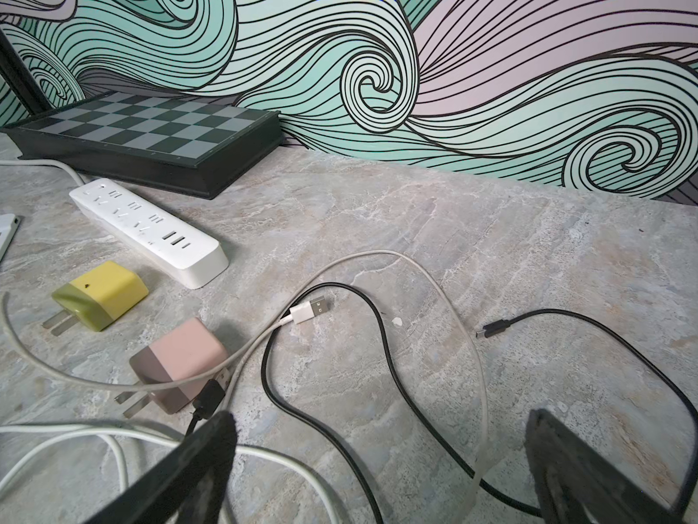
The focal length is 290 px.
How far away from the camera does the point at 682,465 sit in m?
0.154

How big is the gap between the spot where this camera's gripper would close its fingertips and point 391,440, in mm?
100

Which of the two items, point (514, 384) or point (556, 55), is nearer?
point (514, 384)

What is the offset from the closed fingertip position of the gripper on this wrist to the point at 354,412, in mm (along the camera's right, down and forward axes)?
(-4, 42, 97)

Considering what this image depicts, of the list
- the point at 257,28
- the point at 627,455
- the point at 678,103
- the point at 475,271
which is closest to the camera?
the point at 627,455

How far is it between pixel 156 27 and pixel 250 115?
192mm

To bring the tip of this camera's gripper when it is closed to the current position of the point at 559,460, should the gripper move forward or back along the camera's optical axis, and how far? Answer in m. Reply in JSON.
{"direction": "back", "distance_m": 0.022}

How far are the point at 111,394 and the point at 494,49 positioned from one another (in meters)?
0.485

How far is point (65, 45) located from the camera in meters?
0.564

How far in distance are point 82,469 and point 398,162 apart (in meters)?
0.401

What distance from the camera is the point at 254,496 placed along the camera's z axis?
168mm

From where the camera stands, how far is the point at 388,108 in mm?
422

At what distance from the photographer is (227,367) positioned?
22.4 centimetres

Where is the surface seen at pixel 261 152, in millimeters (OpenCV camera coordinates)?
(-127, -151, 448)

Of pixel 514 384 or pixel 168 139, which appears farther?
pixel 168 139

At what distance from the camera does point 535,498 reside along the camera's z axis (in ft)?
0.500

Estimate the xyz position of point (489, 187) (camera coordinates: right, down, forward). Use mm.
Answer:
(178, -87, 355)

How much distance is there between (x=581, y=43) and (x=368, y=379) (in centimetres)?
40.7

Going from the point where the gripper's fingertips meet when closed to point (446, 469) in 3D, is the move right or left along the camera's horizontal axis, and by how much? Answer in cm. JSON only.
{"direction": "right", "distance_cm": 4.8}

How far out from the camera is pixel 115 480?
0.180 m

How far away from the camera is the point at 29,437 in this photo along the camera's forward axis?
202mm

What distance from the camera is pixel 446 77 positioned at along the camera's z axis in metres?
0.375

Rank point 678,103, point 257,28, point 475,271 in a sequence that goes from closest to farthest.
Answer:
point 475,271, point 678,103, point 257,28

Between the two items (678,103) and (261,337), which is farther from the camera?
(678,103)

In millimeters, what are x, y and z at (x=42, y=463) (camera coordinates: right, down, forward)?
(-179, 110, 191)

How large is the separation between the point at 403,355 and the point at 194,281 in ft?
0.633

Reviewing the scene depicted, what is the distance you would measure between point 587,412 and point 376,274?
0.179 metres
